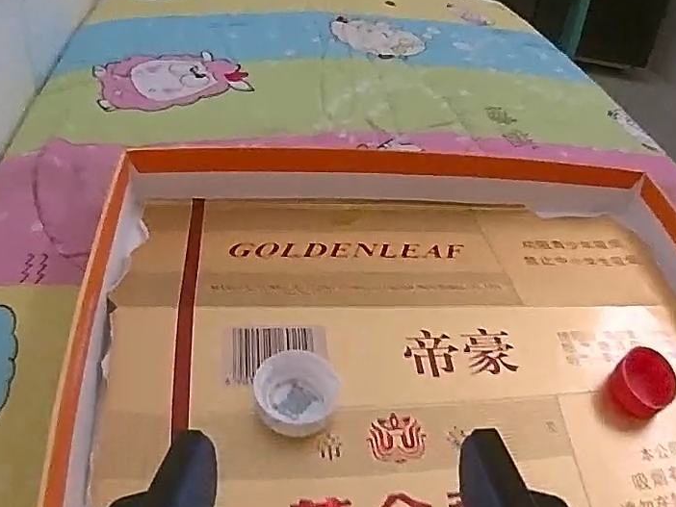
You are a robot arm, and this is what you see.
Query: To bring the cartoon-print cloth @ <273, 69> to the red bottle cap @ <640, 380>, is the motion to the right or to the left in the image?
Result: Right.
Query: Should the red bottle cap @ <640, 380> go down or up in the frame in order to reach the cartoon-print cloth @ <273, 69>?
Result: Up.
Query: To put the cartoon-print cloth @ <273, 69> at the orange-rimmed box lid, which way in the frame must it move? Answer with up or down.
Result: Down.
